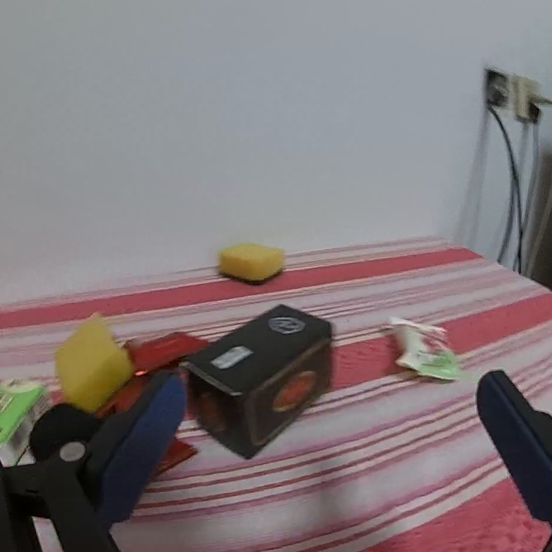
<question>Can the hand, opened 1.1 in, get around the black box? True or false?</question>
<answer>false</answer>
<question>Q: distance between the black box seen at 255,379 and the sponge seen at 94,365? Report lengths in inches.</question>
<answer>4.7</answer>
